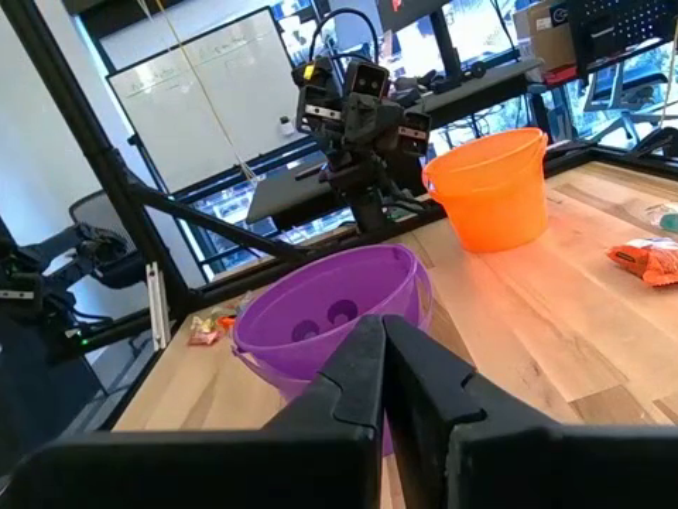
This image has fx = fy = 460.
the spot at pixel column 139, row 68 depth (metres)	3.3
the spot at pixel column 287, row 181 depth (metres)	1.3
the spot at pixel column 290, row 37 depth (metres)	3.2
the spot at pixel column 236, row 157 depth (metres)	3.3
the spot at pixel column 552, row 308 depth (metres)	0.4
the spot at pixel column 218, row 221 depth (metres)	0.8
